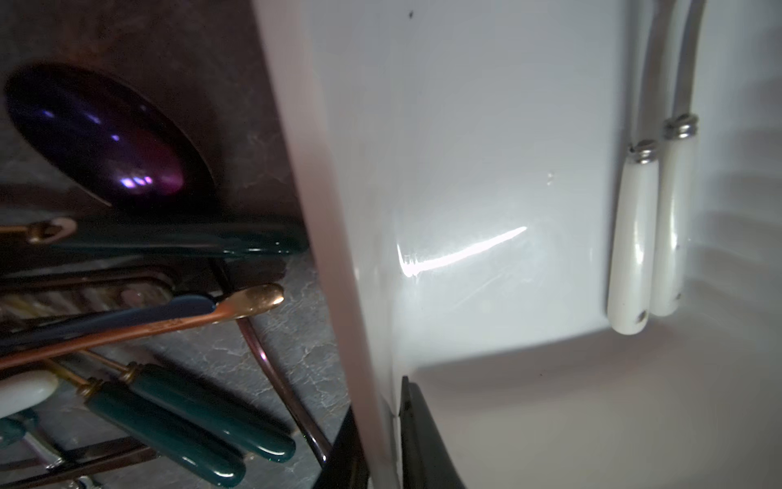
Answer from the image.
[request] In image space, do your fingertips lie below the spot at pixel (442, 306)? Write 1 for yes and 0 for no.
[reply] 1.
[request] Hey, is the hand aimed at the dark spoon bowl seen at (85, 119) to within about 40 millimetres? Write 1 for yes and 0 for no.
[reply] 0
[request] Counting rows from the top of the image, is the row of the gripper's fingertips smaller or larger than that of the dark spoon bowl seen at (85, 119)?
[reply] The row number is larger for the gripper's fingertips.
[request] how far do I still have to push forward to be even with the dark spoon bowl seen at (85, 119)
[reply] Something like 10 millimetres.
